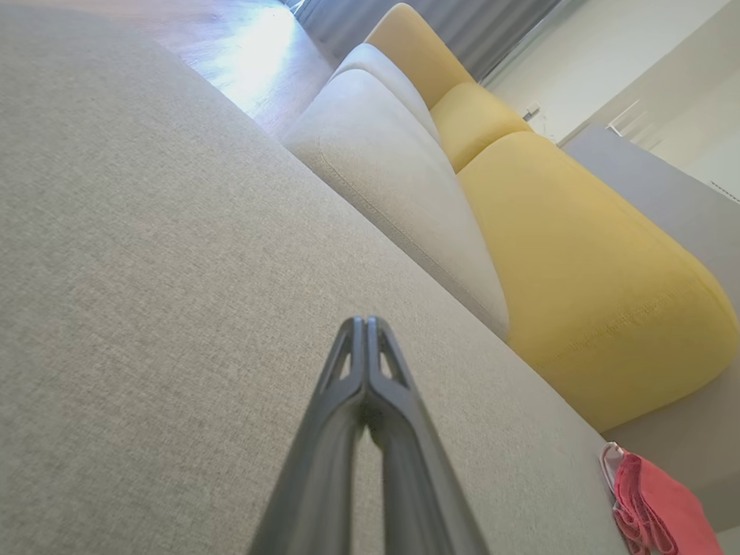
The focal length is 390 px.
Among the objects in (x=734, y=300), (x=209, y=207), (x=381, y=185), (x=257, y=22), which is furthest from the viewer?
(x=257, y=22)

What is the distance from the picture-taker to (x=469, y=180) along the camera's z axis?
155.7 cm

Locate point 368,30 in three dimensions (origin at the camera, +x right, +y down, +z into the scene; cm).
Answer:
(-1.8, -206.4, 328.3)

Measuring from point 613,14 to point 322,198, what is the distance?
2.773 meters

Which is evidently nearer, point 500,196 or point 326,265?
point 326,265

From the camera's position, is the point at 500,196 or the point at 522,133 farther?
the point at 522,133

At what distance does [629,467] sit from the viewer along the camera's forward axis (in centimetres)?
44.2

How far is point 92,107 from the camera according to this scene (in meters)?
0.237

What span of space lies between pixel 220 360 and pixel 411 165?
2.494 ft

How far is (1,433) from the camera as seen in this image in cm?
11.5

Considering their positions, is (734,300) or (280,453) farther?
(734,300)

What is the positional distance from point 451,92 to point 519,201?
171.8 centimetres

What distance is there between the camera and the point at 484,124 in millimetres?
1777

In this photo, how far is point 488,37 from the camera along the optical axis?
3.300 metres

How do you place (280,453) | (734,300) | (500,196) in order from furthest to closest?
(500,196) > (734,300) > (280,453)

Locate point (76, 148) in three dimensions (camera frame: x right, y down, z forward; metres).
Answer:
(-0.160, -0.071, 0.205)

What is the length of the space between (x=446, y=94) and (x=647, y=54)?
3.875ft

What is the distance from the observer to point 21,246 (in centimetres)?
15.3

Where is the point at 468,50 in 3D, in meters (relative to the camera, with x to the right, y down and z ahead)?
(0.835, -1.934, 3.351)

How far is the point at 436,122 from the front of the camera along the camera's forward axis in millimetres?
2365

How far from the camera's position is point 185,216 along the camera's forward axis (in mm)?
229

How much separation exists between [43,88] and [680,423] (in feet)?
3.585

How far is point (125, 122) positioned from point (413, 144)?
903 mm
